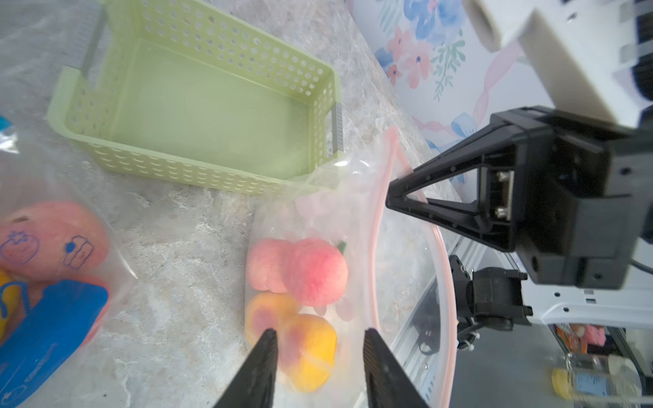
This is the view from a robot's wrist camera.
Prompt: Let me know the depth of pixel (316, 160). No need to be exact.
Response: 39 centimeters.

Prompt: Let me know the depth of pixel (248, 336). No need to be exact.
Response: 28 centimeters.

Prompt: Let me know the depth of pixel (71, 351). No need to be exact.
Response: 19 centimeters.

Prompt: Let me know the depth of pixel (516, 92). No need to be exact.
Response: 48 centimeters.

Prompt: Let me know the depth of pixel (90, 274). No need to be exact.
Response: 19 centimeters.

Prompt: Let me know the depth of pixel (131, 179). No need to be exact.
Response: 27 centimeters.

